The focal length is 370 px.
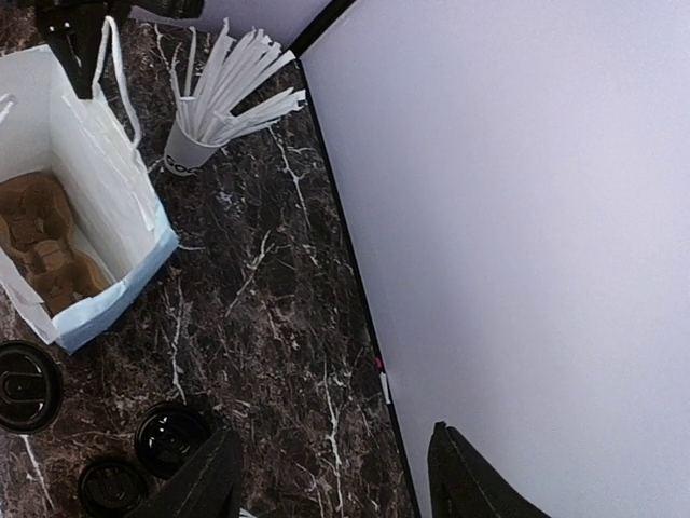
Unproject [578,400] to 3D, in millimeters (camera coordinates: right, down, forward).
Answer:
(363, 211, 441)

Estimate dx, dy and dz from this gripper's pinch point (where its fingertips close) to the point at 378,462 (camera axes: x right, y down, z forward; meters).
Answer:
(0.081, 0.325, 0.521)

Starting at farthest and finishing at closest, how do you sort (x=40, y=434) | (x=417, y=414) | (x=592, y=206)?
1. (x=417, y=414)
2. (x=592, y=206)
3. (x=40, y=434)

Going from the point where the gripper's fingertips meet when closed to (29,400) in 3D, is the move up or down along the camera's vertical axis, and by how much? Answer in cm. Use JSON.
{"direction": "down", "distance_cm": 7.3}

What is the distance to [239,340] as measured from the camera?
0.523 metres

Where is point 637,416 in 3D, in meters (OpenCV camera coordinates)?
(0.432, 0.223, 0.371)

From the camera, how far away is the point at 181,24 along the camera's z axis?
0.633 metres

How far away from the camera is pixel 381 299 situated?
71.4 centimetres

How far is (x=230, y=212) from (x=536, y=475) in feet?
2.218

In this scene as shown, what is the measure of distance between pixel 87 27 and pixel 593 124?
0.577m

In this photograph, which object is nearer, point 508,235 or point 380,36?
point 508,235

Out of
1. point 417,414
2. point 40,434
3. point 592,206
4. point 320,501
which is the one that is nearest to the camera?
point 40,434

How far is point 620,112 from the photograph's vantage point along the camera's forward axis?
1.225ft

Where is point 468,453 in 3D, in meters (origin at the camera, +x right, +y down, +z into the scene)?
(0.031, 0.045, 0.074)

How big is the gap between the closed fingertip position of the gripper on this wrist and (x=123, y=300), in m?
0.189

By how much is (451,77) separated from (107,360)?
26.77 inches

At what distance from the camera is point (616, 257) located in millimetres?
402

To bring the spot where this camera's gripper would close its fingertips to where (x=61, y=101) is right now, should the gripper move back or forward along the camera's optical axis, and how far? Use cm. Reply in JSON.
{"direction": "forward", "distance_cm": 15.4}

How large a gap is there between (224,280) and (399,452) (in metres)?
0.477

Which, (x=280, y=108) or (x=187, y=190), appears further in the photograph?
(x=187, y=190)

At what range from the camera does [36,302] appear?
183 millimetres

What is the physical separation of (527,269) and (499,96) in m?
0.274

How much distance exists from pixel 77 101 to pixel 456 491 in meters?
0.345

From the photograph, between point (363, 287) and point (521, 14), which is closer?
point (521, 14)

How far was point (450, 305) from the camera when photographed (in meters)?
0.604

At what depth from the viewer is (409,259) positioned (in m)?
0.662

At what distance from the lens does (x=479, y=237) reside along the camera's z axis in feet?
1.835
